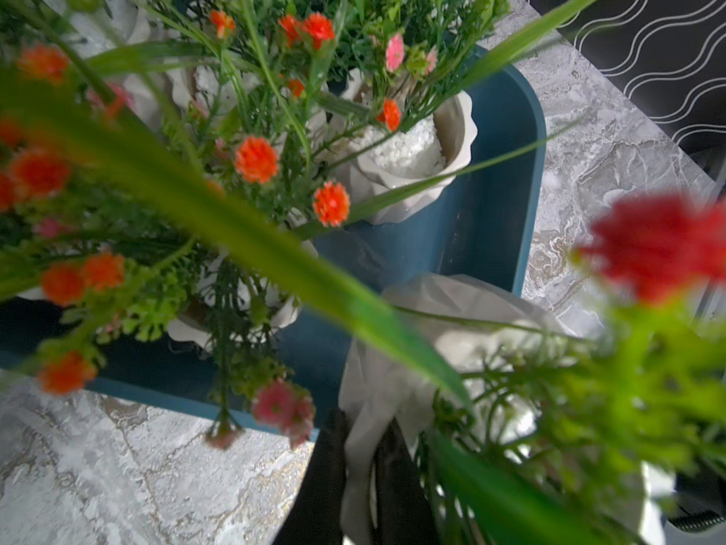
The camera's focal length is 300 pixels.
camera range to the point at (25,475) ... 20.0 centimeters.
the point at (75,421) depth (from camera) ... 20.7 centimeters.
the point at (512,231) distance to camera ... 20.3 centimeters.
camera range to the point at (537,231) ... 27.8 centimeters.
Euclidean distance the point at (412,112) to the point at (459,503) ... 15.3 centimeters.
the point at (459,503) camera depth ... 7.8 centimeters.
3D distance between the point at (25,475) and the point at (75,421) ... 3.8 centimeters.
